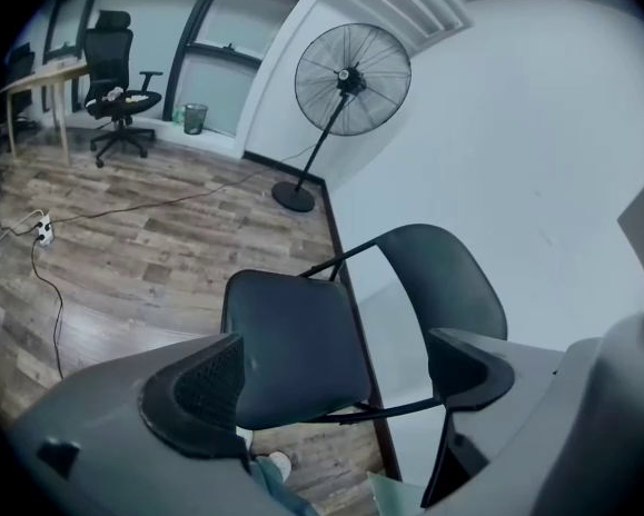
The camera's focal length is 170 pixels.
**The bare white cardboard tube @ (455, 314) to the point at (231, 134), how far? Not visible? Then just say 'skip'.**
skip

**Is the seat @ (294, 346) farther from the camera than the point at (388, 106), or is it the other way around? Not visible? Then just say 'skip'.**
the point at (388, 106)

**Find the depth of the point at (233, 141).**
142.4 centimetres

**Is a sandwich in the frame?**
no

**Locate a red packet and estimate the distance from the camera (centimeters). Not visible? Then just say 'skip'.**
skip

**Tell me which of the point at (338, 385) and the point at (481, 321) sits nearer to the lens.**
the point at (481, 321)

